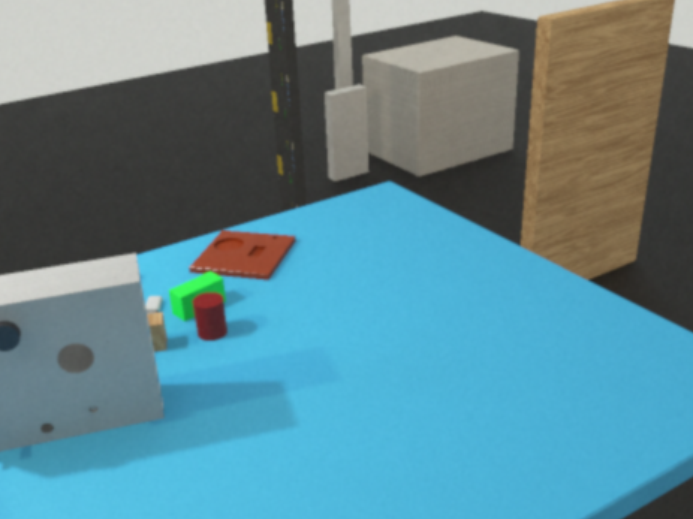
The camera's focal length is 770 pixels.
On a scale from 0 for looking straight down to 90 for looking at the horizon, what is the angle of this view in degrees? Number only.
62
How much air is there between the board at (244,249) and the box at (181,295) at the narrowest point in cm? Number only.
5.1
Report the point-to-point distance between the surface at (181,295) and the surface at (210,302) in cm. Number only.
5.8
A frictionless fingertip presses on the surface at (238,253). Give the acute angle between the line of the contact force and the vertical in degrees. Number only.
6
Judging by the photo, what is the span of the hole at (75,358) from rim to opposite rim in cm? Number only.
3.4
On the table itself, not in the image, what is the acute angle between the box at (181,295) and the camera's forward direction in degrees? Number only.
46
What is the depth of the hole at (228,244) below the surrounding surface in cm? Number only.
0.6
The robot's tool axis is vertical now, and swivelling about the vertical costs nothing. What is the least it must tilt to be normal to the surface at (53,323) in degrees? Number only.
90
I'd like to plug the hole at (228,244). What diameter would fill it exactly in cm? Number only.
4.4
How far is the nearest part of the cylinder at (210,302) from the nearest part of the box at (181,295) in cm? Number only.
2.8
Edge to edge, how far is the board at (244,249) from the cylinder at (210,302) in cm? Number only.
11.8
